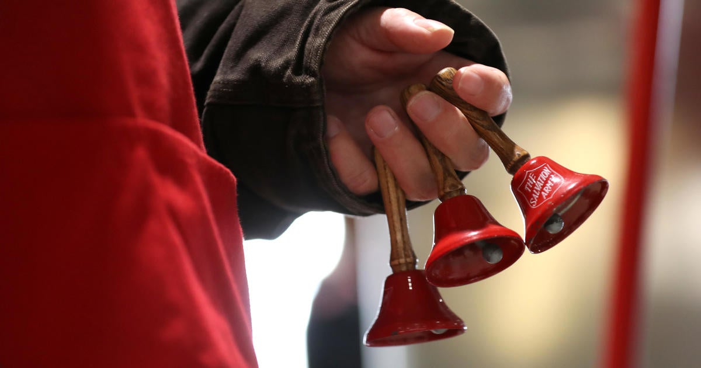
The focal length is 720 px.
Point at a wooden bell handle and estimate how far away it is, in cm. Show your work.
Location: (395, 218)
Endpoints: (375, 149), (406, 270)
Span in the image = √((406 − 375)² + (270 − 149)²) = 125 px
True span ≈ 7.9 cm
Depth = focal length × true span ÷ span in the image = 720 × 7.9 ÷ 125 = 45.5 cm
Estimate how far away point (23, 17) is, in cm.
28.2
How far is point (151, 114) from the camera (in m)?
0.30
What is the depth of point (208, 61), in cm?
50.1
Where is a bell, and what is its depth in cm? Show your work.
Location: (462, 227)
Endpoints: (409, 87), (482, 279)
Span in the image = √((482 − 409)² + (279 − 87)²) = 205 px
True span ≈ 11.5 cm
Depth = focal length × true span ÷ span in the image = 720 × 11.5 ÷ 205 = 40.4 cm
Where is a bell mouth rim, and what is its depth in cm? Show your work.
Location: (492, 269)
Endpoints: (424, 269), (525, 246)
Span in the image = √((525 − 424)² + (269 − 246)²) = 104 px
True span ≈ 5.7 cm
Depth = focal length × true span ÷ span in the image = 720 × 5.7 ÷ 104 = 39.5 cm
